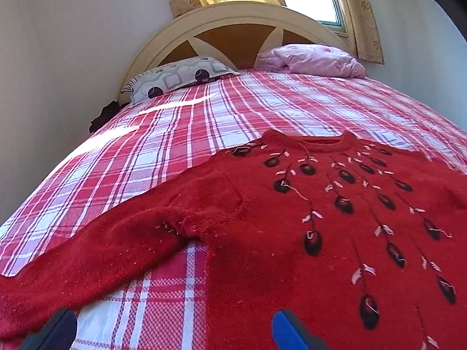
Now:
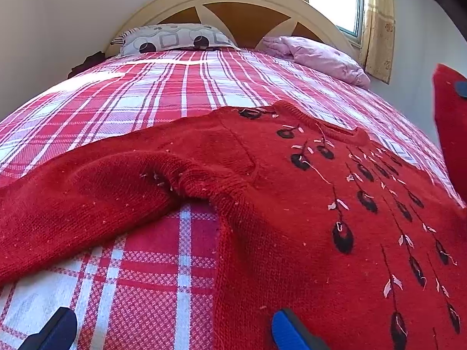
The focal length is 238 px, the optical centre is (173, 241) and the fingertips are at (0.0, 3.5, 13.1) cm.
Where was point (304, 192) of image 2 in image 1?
[281, 212]
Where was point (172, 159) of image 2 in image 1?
[174, 213]
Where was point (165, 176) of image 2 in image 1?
[172, 225]
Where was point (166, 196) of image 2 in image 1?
[176, 239]
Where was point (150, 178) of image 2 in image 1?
[163, 227]
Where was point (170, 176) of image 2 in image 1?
[175, 224]
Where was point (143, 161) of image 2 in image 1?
[156, 216]
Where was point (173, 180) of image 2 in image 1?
[177, 227]
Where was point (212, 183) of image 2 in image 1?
[200, 224]
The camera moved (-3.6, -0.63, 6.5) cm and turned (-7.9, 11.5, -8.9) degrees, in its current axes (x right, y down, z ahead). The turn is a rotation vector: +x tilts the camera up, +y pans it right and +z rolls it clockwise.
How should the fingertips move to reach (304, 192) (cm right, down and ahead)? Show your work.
Match in image 1: (281, 212)
Lens distortion: too large to triangulate
Depth ≈ 16.3 cm
Right of the camera ≈ 10.3 cm
Down from the camera ≈ -3.9 cm
From the fingertips = (right, down, depth) - fingertips = (10.3, -3.9, 16.3) - (0.0, 3.5, 13.1) = (10.3, -7.4, 3.2) cm
Between the fingers? no
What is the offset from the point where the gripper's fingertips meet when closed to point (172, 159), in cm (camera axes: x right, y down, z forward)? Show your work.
Match in image 1: (174, 213)
Lens distortion: small
With the camera's turn undone = (174, 213) rotated by (7.9, -11.5, 8.9) degrees = (132, 175)
Shift in x = 132 - 172 = -40 px
Pixels from centre = 132 - 173 = -41 px
Depth = (focal length · move right - pixels from centre · move ahead) / shift = (238 · (-3.6) - (-41) · 6.5) / (-40) = (-856.8 - (-266.5)) / (-40) = -590.3 / (-40) = 14.8 cm
Right of the camera ≈ 0.0 cm
Down from the camera ≈ -5.3 cm
From the fingertips = (right, down, depth) - fingertips = (0.0, -5.3, 14.8) - (0.0, 3.5, 13.1) = (0.0, -8.8, 1.7) cm
Between the fingers? no
